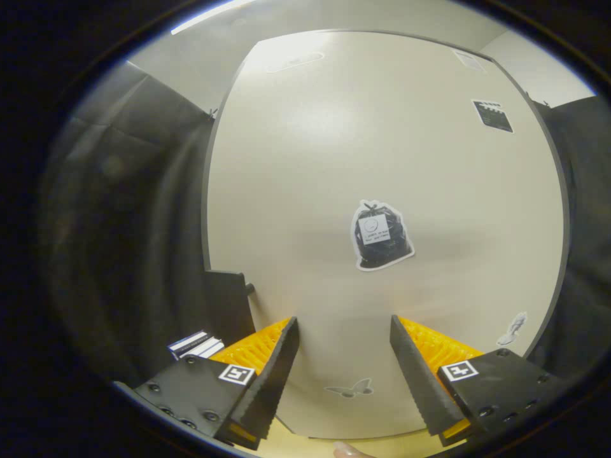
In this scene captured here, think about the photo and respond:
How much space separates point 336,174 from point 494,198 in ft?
0.403

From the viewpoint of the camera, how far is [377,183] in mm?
132

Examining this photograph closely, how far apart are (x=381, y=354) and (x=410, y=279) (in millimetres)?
72

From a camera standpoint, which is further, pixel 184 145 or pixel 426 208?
pixel 184 145

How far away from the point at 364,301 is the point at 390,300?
18 mm

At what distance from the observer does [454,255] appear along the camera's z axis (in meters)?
0.114

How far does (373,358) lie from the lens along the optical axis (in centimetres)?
12.4

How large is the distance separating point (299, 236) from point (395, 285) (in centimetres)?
7.6

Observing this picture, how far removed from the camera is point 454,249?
114 millimetres

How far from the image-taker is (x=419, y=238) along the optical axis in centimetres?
12.2

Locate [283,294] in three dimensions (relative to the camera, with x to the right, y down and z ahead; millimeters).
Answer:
(-17, 53, 143)

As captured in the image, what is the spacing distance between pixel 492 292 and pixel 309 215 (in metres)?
0.154

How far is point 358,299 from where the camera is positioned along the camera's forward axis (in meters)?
0.130

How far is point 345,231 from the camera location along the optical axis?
13.5 centimetres

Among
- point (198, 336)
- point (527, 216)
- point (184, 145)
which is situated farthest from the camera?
point (184, 145)

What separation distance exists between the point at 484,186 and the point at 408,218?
71 mm

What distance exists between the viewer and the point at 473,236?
11.1 centimetres

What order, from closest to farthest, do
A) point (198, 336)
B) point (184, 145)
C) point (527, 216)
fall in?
point (527, 216)
point (198, 336)
point (184, 145)

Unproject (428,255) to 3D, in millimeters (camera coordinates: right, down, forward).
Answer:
(80, 20, 119)

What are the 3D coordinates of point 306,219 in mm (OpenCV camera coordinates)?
(0, -8, 142)

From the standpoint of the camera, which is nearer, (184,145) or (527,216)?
(527,216)

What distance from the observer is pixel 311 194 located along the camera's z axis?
0.468 feet

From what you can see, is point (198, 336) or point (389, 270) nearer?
point (389, 270)
